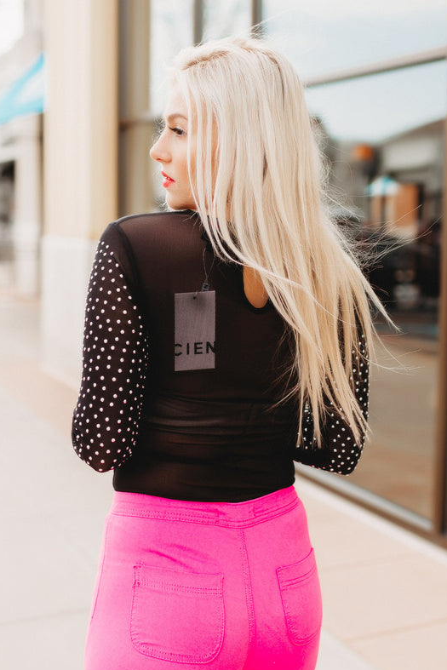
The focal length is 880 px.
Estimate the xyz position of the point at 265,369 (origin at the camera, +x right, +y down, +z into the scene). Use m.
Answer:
(0.07, 0.06, 1.44)

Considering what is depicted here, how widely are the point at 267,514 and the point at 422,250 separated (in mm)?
7390

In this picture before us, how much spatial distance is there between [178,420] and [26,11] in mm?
22503

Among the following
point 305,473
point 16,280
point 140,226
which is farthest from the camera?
point 16,280

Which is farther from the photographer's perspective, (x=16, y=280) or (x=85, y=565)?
(x=16, y=280)

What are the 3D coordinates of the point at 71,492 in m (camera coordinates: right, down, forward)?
(-0.93, 0.96, 5.41)

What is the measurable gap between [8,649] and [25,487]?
215cm

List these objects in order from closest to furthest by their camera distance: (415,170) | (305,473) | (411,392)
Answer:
(305,473), (411,392), (415,170)

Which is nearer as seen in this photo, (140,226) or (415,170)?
(140,226)

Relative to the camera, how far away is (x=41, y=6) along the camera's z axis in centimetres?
2048

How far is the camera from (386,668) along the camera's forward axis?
331 centimetres

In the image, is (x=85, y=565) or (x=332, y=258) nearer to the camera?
(x=332, y=258)

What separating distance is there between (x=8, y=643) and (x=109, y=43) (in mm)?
6367

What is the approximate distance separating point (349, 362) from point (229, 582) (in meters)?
0.45

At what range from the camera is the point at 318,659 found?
3366 mm

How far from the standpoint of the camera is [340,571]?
4.23 metres

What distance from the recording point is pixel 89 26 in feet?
27.4

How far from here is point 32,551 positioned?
441cm

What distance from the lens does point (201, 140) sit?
1367mm

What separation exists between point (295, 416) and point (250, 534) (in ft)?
0.73

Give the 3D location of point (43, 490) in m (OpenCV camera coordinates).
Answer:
(-1.10, 0.95, 5.43)

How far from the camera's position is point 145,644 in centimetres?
136

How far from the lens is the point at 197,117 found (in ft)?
4.47
